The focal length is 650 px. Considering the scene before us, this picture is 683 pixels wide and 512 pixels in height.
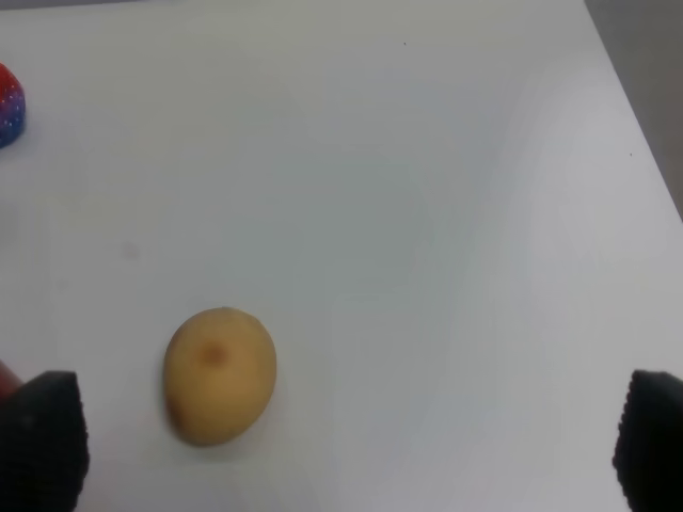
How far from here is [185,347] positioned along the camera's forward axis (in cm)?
35.6

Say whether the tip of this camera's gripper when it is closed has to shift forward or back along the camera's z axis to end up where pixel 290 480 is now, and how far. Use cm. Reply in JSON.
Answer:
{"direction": "forward", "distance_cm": 23.9}

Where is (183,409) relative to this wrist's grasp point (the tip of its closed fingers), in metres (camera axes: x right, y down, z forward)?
(-0.088, 0.051, 0.227)

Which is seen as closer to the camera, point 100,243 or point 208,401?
point 208,401

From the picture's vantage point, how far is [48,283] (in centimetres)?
44.0

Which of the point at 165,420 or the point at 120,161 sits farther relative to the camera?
the point at 120,161

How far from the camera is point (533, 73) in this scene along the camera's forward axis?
559 millimetres

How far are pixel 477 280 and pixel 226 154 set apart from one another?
0.714ft

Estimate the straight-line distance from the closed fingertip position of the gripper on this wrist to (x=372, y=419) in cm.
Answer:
26.7

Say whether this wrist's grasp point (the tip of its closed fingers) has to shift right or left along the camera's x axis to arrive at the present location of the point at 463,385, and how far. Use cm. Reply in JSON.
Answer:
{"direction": "right", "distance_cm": 6.9}

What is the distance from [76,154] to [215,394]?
26.9cm

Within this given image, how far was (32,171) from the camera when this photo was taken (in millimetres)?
500

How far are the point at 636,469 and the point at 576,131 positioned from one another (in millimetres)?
443

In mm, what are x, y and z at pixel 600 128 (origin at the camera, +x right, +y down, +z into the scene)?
(202, -101, 517)

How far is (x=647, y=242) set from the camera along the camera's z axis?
0.451 metres

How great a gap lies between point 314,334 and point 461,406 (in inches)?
3.96

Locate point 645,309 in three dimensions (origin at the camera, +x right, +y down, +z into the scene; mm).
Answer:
(192, 34, 419)

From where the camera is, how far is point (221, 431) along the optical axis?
0.348 meters

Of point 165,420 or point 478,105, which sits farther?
point 478,105

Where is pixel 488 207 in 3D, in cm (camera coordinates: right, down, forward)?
(10.5, -3.6, 47.2)

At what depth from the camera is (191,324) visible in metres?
0.369

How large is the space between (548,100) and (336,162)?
0.186 m

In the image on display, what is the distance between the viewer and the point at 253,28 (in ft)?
1.982

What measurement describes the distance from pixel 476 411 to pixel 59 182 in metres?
0.345

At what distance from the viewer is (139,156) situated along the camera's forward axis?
1.670 feet
